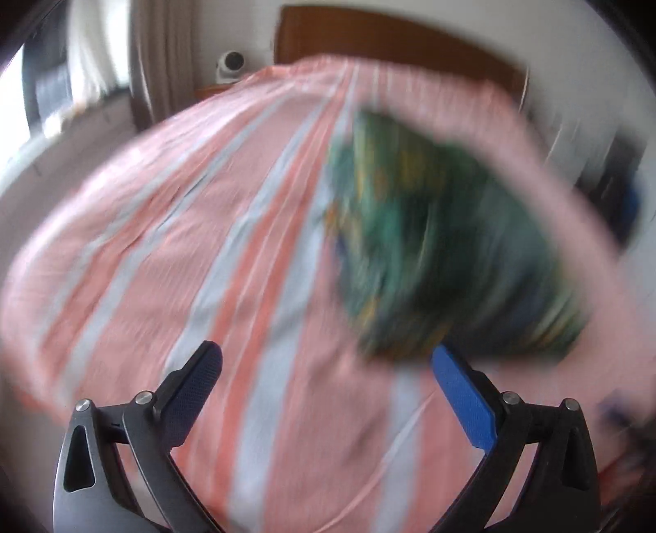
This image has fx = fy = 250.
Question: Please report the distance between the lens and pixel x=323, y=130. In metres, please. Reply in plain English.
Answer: The distance between the lens and pixel x=323, y=130 is 0.492m.

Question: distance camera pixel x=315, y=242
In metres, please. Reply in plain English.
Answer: The distance from the camera to pixel x=315, y=242 is 0.267m.

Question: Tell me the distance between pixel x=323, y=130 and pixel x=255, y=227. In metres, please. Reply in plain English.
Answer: Pixel x=323, y=130 and pixel x=255, y=227 are 0.345m apart.

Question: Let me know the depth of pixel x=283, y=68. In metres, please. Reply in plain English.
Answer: Looking through the camera, pixel x=283, y=68 is about 1.281m away.

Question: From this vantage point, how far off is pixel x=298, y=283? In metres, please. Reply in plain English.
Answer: Pixel x=298, y=283 has a depth from the camera of 0.233m.

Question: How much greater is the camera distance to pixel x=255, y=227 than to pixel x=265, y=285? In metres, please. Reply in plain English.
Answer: The difference in camera distance, pixel x=255, y=227 minus pixel x=265, y=285, is 0.046m.

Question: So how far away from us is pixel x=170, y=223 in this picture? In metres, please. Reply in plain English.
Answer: Pixel x=170, y=223 lies at roughly 0.266m from the camera.

